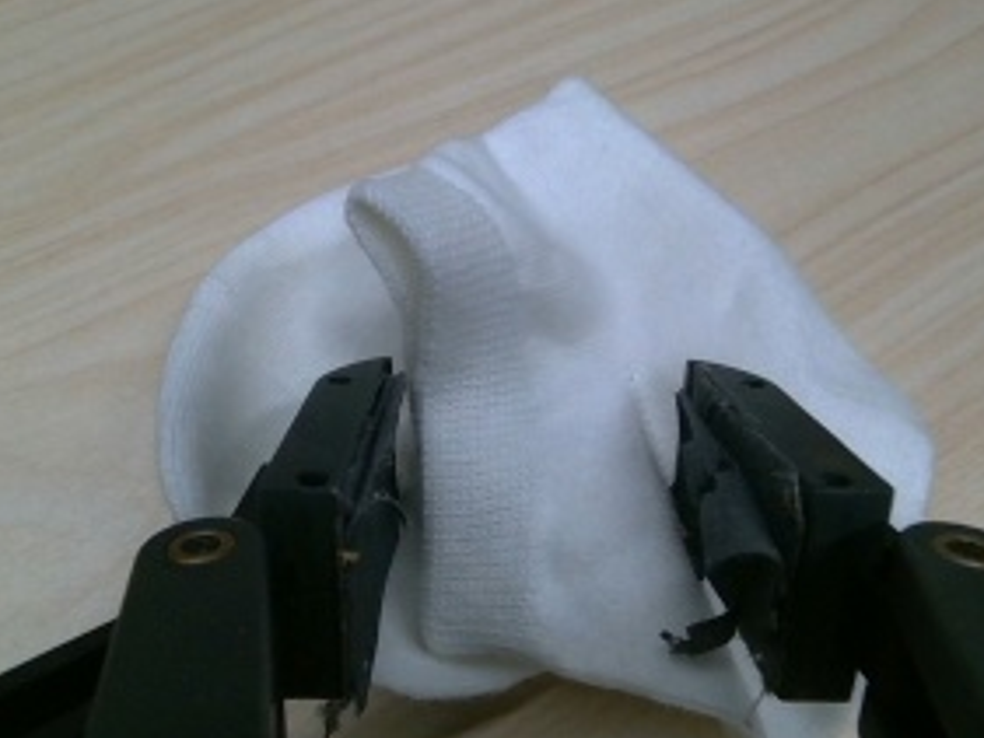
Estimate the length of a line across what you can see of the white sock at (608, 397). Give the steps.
Actual size ≈ 8.3 cm
Edges: (376, 678), (751, 225)
Size in pixels = √((751 − 376)² + (678 − 225)²) = 588 px
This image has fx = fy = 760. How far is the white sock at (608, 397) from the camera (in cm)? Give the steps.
Distance from the camera = focal length × actual size ÷ size in pixels = 760 × 8.3 ÷ 588 = 10.7 cm
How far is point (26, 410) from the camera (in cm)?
11.3
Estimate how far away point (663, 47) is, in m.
0.158
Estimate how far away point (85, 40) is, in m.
0.145
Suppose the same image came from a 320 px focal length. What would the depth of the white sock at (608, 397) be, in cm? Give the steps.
Distance from the camera = focal length × actual size ÷ size in pixels = 320 × 8.3 ÷ 588 = 4.5 cm
